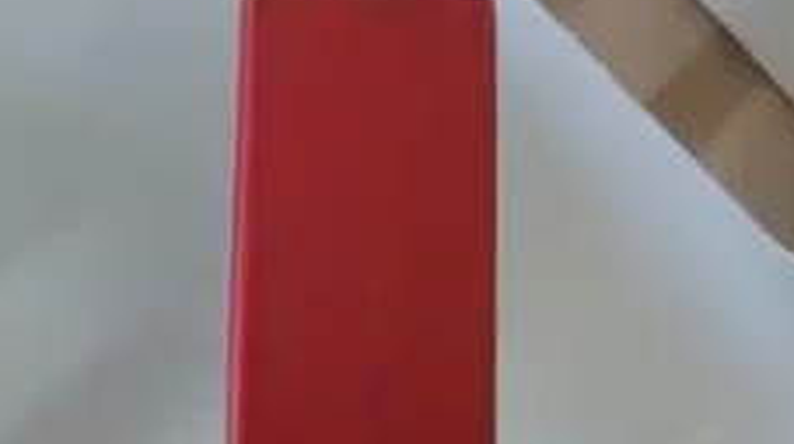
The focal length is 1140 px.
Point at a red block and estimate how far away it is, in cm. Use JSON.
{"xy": [362, 428], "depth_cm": 9.9}
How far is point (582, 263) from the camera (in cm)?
19.9
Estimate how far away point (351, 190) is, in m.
0.10
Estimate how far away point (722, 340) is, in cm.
18.7
